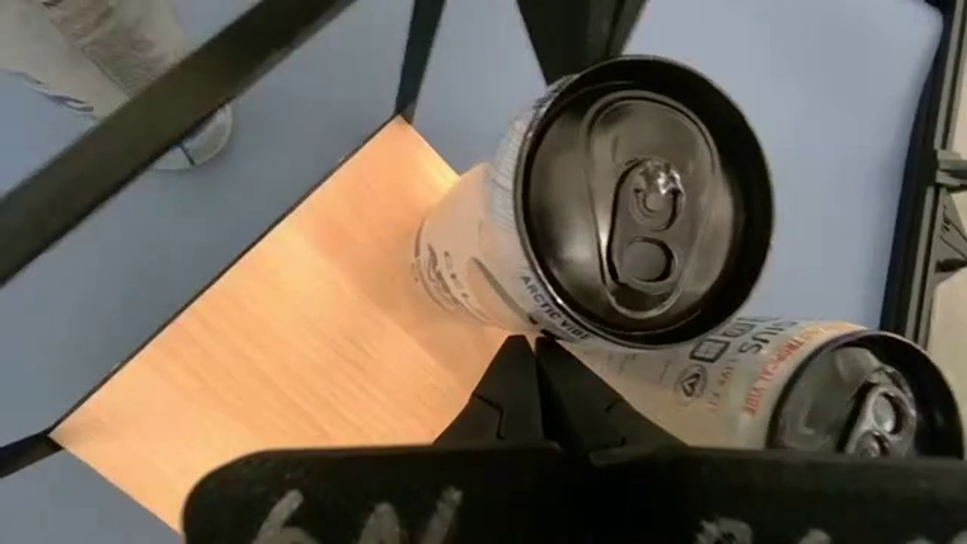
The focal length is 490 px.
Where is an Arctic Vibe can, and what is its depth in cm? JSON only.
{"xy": [593, 241], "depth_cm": 8.6}
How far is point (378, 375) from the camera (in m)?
0.223
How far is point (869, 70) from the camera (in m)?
0.372
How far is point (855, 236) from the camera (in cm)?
36.2
